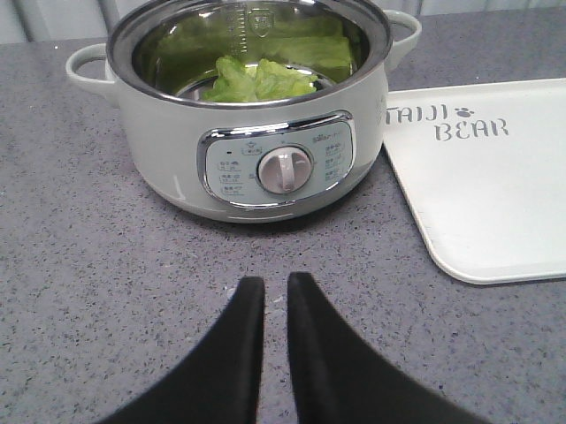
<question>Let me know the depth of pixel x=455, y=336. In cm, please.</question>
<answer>31.1 cm</answer>
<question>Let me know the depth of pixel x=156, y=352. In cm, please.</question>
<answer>31.1 cm</answer>
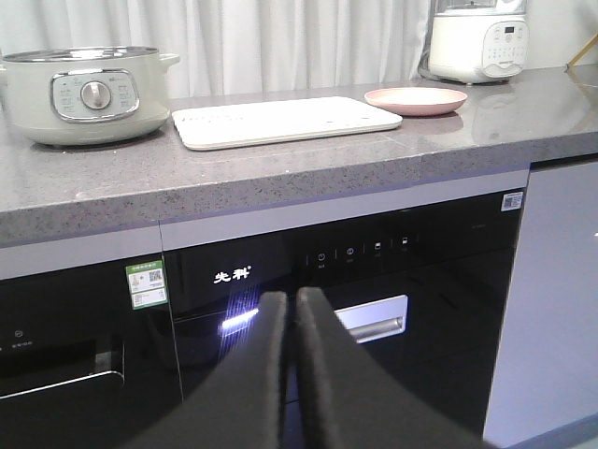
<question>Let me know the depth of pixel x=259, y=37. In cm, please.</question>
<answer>114.2 cm</answer>
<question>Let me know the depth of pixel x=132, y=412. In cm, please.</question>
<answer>66.7 cm</answer>
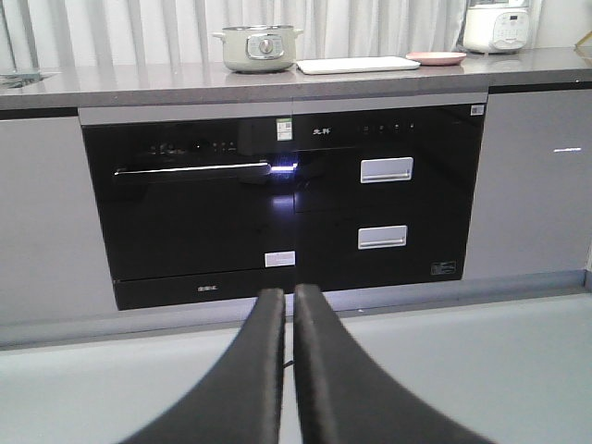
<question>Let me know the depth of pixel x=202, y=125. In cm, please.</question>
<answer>129.2 cm</answer>
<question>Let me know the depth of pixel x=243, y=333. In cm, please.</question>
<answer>9.2 cm</answer>
